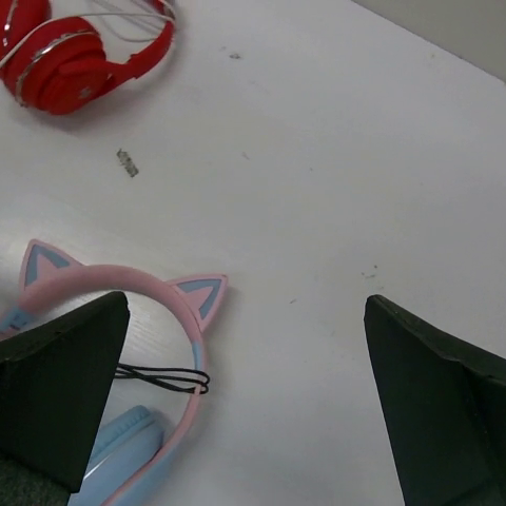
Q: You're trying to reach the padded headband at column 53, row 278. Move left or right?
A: Left
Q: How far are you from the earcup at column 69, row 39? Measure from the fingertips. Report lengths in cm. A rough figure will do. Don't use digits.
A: Thirty-one centimetres
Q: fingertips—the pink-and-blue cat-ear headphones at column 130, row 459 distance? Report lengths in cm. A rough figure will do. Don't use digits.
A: Nineteen centimetres
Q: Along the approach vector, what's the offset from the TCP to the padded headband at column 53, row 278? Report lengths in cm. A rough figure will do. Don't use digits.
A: Twelve centimetres
